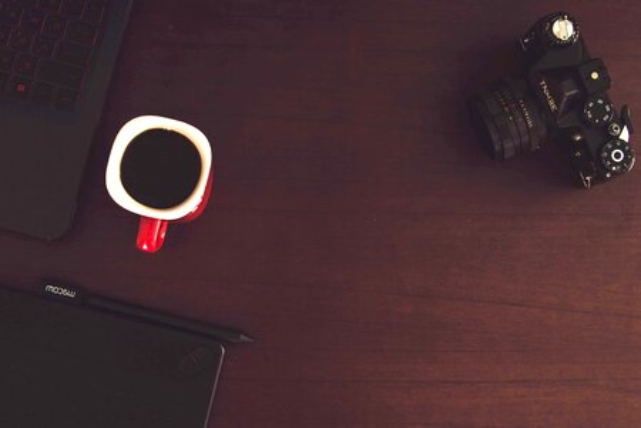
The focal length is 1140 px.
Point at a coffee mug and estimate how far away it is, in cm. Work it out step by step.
Position in the image: (160, 174)
Endpoints: (157, 250), (161, 117)
Size in the image = sqrt((161 - 157)^2 + (250 - 117)^2) = 133 px
Real size ≈ 9.3 cm
Distance = focal length * real size / size in the image = 1140 * 9.3 / 133 = 79.7 cm
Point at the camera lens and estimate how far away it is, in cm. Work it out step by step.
Position in the image: (507, 119)
Endpoints: (490, 86), (526, 151)
Size in the image = sqrt((526 - 490)^2 + (151 - 86)^2) = 74 px
Real size ≈ 5.4 cm
Distance = focal length * real size / size in the image = 1140 * 5.4 / 74 = 83.2 cm
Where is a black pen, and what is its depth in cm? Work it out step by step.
Position in the image: (146, 314)
Endpoints: (44, 288), (252, 341)
Size in the image = sqrt((252 - 44)^2 + (341 - 288)^2) = 215 px
Real size ≈ 15.6 cm
Distance = focal length * real size / size in the image = 1140 * 15.6 / 215 = 82.7 cm
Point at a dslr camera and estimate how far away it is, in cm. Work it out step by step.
Position in the image: (557, 104)
Endpoints: (519, 40), (621, 173)
Size in the image = sqrt((621 - 519)^2 + (173 - 40)^2) = 168 px
Real size ≈ 12.1 cm
Distance = focal length * real size / size in the image = 1140 * 12.1 / 168 = 82.1 cm
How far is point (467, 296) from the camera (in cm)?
84.3
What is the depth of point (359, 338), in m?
0.839
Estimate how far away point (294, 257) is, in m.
0.845
